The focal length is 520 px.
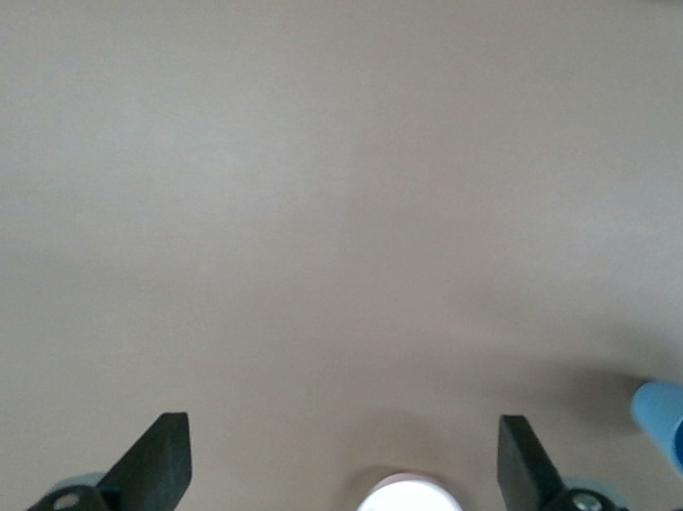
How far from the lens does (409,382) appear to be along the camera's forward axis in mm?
582

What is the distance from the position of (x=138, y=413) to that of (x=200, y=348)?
10.5 centimetres

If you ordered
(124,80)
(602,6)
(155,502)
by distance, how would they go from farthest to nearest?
1. (124,80)
2. (602,6)
3. (155,502)

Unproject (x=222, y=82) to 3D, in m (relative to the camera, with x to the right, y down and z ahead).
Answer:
(-0.130, -0.189, 0.579)

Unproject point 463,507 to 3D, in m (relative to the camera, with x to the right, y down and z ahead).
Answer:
(0.139, 0.286, 0.586)

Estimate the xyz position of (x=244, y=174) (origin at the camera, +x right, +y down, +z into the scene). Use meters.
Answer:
(-0.105, -0.089, 0.583)

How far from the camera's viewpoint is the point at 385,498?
0.577 meters

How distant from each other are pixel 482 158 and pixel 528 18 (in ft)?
0.517

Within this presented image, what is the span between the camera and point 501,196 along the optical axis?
0.559 metres

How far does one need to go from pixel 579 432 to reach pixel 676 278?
7.93 inches

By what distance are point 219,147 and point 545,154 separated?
0.357m

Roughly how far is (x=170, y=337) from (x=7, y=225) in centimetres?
22.4

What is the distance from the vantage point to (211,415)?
0.605 m

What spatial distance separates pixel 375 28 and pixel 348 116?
0.098 meters

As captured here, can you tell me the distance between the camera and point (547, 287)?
0.561 metres

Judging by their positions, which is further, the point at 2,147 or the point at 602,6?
the point at 2,147

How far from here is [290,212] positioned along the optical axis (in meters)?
0.582

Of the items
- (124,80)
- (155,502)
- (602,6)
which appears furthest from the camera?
(124,80)

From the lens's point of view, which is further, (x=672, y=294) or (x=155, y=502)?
(x=672, y=294)

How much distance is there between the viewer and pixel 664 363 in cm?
55.5

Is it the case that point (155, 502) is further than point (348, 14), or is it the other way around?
point (348, 14)

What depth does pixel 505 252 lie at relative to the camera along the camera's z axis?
22.15 inches

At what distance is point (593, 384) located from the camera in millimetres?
564
